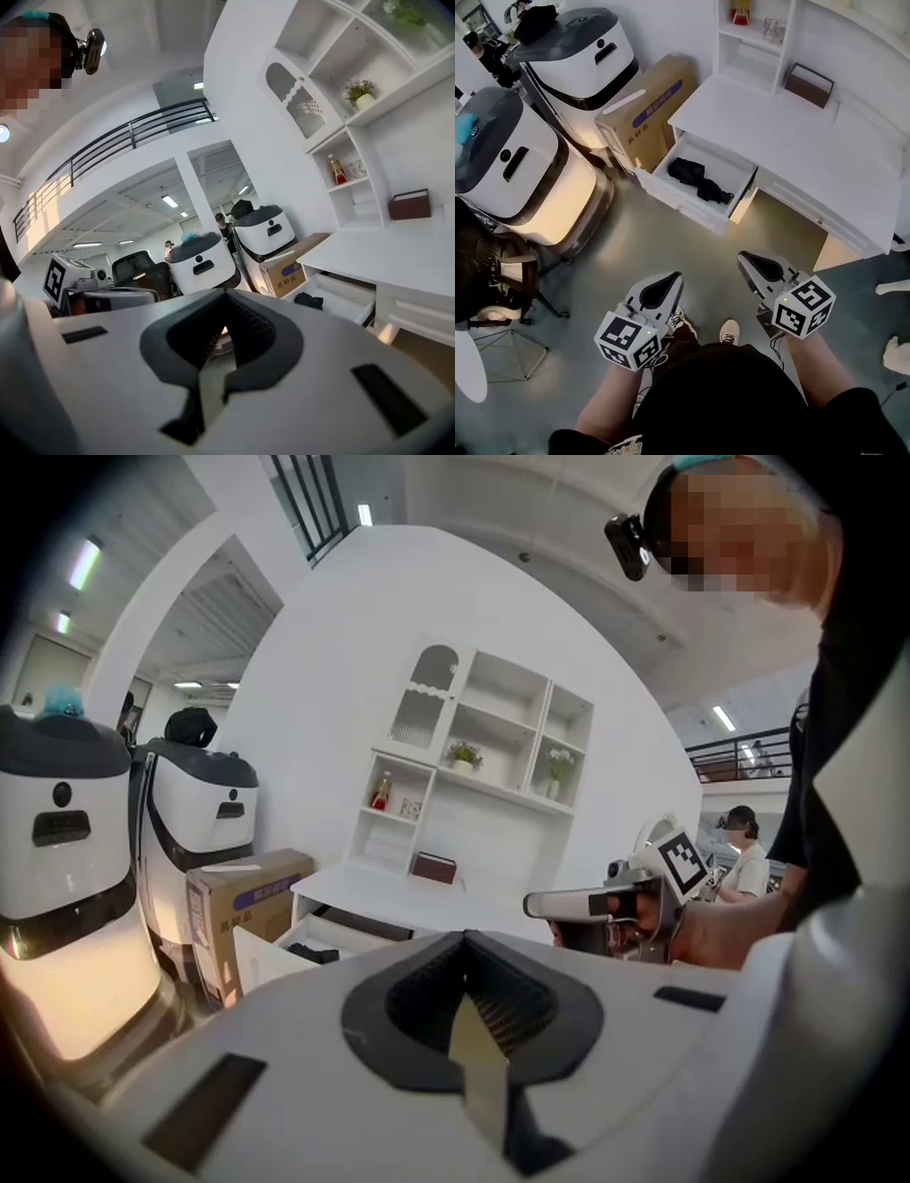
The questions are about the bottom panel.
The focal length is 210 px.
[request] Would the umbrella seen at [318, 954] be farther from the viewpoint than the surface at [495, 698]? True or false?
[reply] false
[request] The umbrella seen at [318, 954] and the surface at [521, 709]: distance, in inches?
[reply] 57.2
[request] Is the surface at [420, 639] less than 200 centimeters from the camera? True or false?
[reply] true
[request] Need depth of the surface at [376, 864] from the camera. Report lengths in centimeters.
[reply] 94.6
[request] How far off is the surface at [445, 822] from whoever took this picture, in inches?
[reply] 45.3
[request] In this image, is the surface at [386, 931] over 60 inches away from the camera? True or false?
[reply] false
